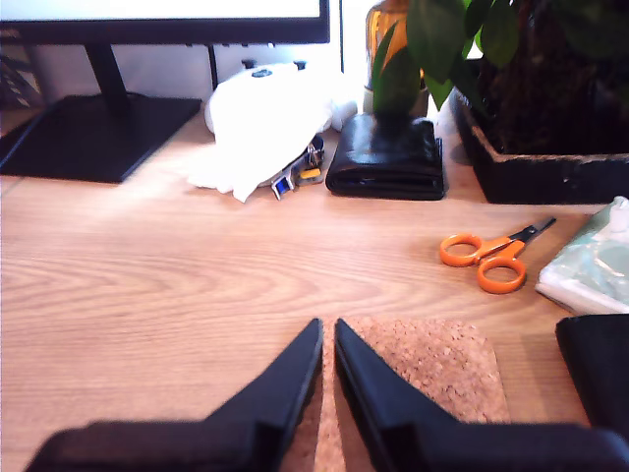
The surface at 479,80 — depth in mm? No need to be exact. Just the number. 378
Say whether the cork coaster at pixel 441,369 is located less than 90 mm from the camera that shot this. no
Is the camera more than 100 mm away from the potted plant at pixel 512,88? yes
In the actual world, the cork coaster at pixel 441,369 is how far from the surface at 101,310 in mm? No need to be exact. Just the number. 201
